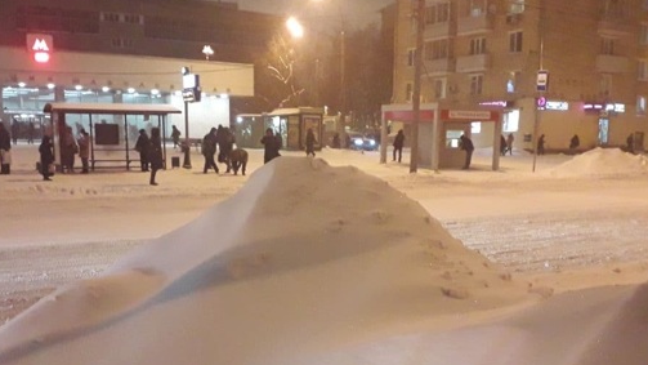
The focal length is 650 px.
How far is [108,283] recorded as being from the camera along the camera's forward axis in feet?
15.2

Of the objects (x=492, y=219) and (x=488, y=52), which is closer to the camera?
(x=492, y=219)

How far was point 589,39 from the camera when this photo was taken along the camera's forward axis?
49968 millimetres

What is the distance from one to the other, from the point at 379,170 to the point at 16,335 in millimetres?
23009

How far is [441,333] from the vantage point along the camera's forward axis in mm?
3628

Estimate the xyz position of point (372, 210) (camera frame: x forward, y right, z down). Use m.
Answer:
(5.62, 0.42, 0.24)

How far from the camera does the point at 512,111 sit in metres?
49.8

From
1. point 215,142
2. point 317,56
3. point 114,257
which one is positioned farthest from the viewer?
point 317,56

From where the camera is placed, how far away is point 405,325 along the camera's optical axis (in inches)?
156

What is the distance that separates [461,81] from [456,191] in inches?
1452

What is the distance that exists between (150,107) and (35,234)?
1278cm

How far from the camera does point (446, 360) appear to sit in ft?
11.1

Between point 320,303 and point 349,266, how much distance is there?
53cm

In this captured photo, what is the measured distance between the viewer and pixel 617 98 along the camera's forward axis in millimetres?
51936

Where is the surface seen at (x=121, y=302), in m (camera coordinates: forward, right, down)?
(4.41, -1.38, 0.82)

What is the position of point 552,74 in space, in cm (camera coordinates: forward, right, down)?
(4882, 1683, -798)

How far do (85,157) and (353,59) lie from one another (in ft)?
177

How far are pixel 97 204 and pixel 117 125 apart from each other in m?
9.82

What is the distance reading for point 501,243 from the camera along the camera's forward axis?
10601 mm

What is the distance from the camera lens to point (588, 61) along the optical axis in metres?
50.2

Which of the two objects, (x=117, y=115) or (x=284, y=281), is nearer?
(x=284, y=281)

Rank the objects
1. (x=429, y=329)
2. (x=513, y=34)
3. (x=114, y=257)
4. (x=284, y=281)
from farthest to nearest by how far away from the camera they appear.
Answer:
(x=513, y=34), (x=114, y=257), (x=284, y=281), (x=429, y=329)

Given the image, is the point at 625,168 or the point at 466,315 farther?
the point at 625,168
